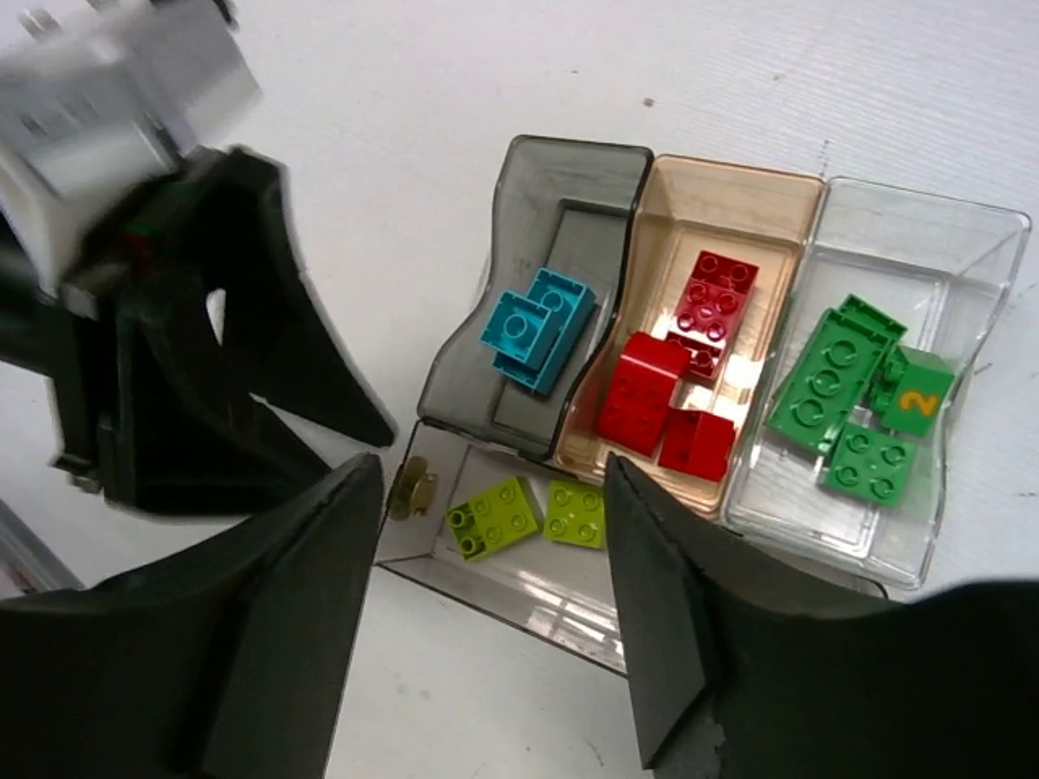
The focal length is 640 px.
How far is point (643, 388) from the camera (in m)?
0.321
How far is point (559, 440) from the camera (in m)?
0.295
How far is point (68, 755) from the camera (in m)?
0.051
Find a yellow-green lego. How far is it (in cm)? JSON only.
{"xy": [495, 518], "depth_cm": 35.1}
